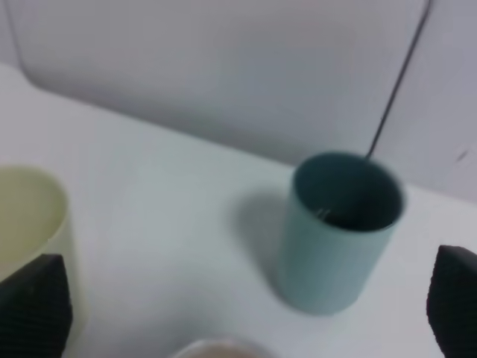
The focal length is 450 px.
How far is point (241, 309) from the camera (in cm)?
31.8
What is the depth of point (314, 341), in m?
0.308
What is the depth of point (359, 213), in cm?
33.0
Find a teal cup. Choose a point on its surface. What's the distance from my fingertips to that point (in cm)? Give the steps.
Where the fingertips would meet: pixel (249, 292), depth ~ 12.0 cm
Teal cup: pixel (346, 201), depth ~ 33.5 cm
Ahead = object depth - fingertip depth = 33.5 - 12.0 = 21.5 cm
Right of the fingertips ~ 7.6 cm
Down from the fingertips ~ -1.4 cm
Total distance = sqrt(ahead**2 + right**2 + down**2) = sqrt(21.5**2 + 7.6**2 + (-1.4)**2) = 22.8 cm
